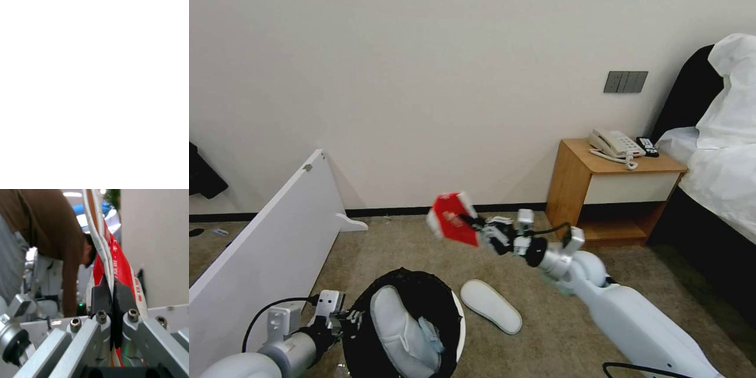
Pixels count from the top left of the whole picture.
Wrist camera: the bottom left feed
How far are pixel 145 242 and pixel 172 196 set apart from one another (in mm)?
414

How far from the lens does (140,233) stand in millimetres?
1388

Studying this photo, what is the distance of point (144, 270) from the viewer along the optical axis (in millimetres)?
1388

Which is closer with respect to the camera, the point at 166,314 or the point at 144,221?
the point at 166,314

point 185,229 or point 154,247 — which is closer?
point 185,229

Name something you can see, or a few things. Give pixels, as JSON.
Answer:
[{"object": "carton", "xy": [120, 265]}]

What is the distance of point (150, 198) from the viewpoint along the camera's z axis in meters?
1.18

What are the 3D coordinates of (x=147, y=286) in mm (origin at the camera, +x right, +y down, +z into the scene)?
(563, 22, 1352)

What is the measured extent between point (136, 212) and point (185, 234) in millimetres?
685

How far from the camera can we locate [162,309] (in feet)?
2.55

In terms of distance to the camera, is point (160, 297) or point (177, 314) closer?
point (177, 314)

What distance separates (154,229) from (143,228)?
0.636ft

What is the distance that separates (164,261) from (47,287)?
1.01 metres

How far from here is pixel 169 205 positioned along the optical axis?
962 millimetres

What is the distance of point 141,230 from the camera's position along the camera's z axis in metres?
1.36

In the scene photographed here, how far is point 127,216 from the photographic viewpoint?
1.63 metres

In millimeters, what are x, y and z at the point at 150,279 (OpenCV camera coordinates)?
(568, -31, 1287)

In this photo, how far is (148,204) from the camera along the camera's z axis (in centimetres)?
120.7
